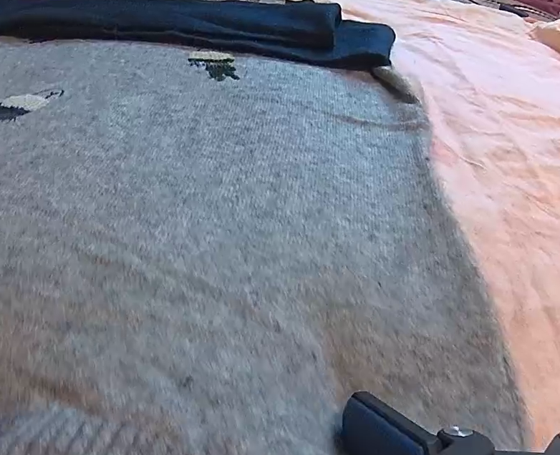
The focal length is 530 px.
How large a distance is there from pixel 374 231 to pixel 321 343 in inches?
2.76

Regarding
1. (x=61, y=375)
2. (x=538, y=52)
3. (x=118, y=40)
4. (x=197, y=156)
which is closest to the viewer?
(x=61, y=375)

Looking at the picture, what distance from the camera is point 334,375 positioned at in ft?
0.512

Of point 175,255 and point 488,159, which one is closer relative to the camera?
point 175,255

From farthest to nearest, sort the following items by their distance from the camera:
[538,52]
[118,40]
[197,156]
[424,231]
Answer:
[538,52] > [118,40] > [197,156] > [424,231]

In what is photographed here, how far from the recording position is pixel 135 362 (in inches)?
5.79

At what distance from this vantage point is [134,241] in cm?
19.3

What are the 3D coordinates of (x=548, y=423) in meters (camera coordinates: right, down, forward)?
(0.093, 0.061, 0.155)

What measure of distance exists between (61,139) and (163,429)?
174mm

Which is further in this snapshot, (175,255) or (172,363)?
(175,255)

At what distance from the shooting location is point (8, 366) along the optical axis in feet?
0.449

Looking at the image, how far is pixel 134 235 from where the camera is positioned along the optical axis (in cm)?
19.6

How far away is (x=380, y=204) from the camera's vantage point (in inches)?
9.43

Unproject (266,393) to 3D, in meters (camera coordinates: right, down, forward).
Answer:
(-0.003, 0.047, 0.147)

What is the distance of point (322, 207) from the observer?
0.752 ft

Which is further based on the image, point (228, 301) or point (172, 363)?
point (228, 301)

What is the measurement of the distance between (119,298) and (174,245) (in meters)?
0.034

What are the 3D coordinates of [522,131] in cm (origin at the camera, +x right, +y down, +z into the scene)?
(17.1, -6.8, 34.3)

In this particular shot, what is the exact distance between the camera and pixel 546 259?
0.226 m

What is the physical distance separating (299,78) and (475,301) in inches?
8.78

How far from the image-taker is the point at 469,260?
21.4cm

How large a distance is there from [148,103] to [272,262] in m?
0.151

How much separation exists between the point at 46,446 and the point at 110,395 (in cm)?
2.4
